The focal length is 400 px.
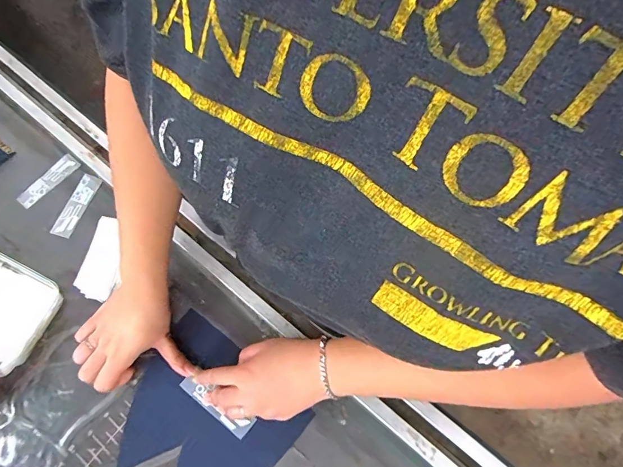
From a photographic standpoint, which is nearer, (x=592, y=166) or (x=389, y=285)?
(x=592, y=166)

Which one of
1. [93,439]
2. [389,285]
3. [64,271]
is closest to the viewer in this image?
[389,285]

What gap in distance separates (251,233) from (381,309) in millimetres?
85

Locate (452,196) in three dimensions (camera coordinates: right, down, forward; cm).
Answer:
(5.6, -1.5, 16.7)

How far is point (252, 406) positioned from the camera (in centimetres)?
40.0

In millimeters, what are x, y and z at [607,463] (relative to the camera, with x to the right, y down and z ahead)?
(835, 656, 1225)

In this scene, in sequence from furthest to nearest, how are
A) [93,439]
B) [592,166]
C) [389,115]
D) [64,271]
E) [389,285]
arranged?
1. [64,271]
2. [93,439]
3. [389,285]
4. [389,115]
5. [592,166]

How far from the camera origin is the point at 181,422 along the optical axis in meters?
0.46

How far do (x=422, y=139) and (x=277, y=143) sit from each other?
6.4 cm

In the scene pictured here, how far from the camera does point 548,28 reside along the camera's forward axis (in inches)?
5.21

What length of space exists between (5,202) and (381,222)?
566mm

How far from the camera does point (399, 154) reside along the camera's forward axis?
0.17 meters

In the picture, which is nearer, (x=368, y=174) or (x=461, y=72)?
(x=461, y=72)

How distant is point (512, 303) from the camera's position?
0.18 m

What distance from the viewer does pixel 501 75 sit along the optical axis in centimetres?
14.3

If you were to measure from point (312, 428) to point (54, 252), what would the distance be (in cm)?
39.7

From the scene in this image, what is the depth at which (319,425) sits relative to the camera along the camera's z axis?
46.4 centimetres

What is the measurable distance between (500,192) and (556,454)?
1.43m

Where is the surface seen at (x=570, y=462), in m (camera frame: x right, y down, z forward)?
(0.741, 0.664, 1.233)

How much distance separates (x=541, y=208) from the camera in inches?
6.16

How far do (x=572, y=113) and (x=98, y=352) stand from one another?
1.508ft

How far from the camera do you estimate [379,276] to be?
0.20m

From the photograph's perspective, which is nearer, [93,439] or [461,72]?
[461,72]
